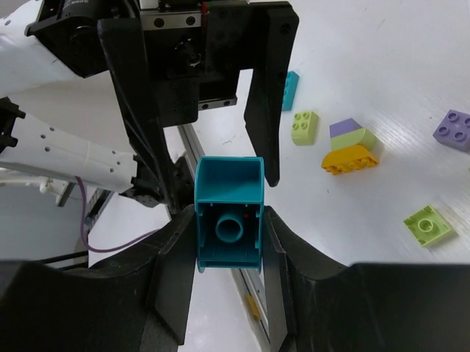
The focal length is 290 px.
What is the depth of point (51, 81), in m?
0.282
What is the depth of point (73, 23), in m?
0.227
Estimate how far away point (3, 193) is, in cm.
213.2
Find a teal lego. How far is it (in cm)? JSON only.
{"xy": [229, 187], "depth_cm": 13.7}
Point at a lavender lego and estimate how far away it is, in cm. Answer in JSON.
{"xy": [455, 130], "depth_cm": 28.9}
